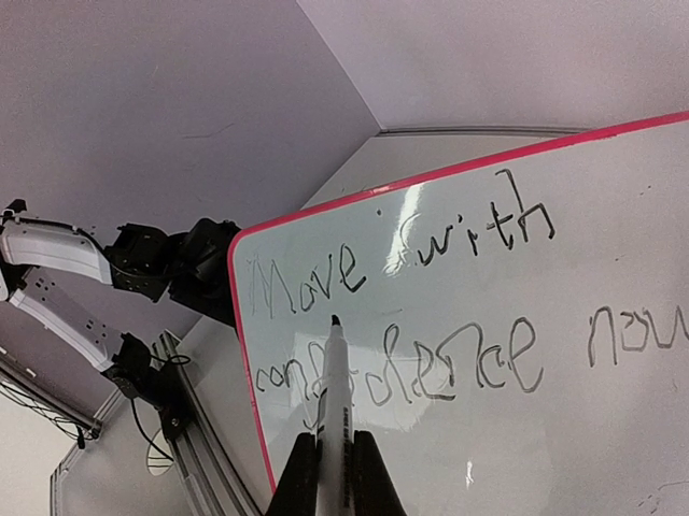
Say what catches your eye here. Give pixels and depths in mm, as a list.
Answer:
- white marker (336,392): 105 mm
- whiteboard (603,441): 164 mm

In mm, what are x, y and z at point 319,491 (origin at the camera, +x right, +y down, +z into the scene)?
(-4, 55, 76)

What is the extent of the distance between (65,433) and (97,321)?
474 millimetres

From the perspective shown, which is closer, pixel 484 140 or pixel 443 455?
pixel 443 455

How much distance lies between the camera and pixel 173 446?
52.5 cm

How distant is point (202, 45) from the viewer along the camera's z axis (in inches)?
26.95

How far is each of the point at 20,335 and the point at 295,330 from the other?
0.72 m

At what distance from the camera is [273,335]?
0.935ft

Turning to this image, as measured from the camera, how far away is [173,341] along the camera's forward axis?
0.77 meters

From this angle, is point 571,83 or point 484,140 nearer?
point 571,83

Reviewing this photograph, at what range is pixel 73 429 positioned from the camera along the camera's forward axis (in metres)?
0.66

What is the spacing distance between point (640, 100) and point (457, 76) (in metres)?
0.37

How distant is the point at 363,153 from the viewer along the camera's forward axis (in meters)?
0.89

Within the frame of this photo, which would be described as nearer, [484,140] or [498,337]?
[498,337]

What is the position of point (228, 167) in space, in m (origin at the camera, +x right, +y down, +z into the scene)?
(-0.241, -0.205, 0.790)

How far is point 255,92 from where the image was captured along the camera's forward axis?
0.78 meters

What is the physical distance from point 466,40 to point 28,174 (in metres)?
0.88

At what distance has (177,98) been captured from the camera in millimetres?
686
